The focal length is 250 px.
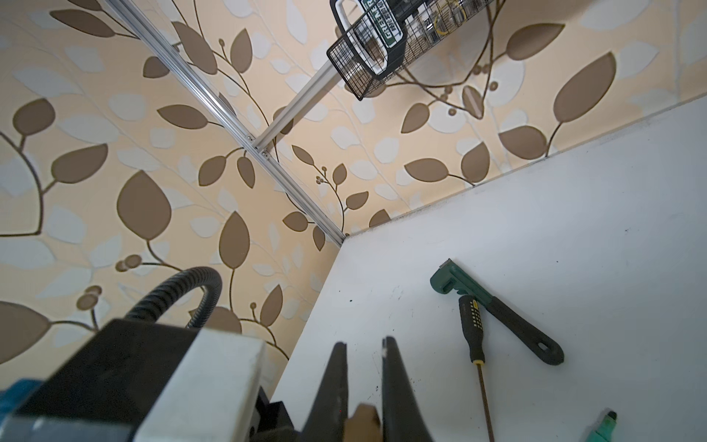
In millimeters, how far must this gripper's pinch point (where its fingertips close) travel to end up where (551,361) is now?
308

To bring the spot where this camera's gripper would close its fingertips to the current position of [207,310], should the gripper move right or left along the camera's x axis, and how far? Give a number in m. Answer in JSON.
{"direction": "left", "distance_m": 0.080}

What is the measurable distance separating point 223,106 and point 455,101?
654mm

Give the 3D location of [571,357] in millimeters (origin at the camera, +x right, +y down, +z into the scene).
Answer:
(237, 153, 282)

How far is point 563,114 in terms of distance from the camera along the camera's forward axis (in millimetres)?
491

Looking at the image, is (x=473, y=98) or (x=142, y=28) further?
(x=142, y=28)

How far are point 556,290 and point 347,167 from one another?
0.556 m

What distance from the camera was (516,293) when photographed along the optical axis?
37.2cm

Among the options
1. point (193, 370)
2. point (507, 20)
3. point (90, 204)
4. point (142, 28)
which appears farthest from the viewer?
point (142, 28)

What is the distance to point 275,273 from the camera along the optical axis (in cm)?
74.3

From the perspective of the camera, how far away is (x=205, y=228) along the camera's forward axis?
25.16 inches

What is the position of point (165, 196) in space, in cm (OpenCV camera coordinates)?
(-47.6, -4.2, 59.6)

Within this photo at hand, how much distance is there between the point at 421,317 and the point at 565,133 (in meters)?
0.457

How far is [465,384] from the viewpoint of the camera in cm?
33.2

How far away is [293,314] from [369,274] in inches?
11.16

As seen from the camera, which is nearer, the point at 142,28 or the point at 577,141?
the point at 577,141

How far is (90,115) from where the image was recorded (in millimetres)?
538

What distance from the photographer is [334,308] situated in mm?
648

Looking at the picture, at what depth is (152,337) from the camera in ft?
0.230

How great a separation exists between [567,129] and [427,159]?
284mm

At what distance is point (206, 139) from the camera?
27.87 inches

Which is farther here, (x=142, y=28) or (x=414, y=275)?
(x=142, y=28)

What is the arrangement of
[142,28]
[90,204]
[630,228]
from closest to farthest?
[630,228] → [90,204] → [142,28]

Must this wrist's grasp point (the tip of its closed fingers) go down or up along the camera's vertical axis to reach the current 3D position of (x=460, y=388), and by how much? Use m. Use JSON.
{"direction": "down", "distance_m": 0.169}

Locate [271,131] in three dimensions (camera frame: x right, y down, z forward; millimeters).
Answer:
(-266, -227, 724)

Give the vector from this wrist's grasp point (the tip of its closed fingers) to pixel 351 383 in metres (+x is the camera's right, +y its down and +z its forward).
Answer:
(-0.019, 0.240, 0.359)

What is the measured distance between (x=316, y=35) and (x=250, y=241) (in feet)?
1.711
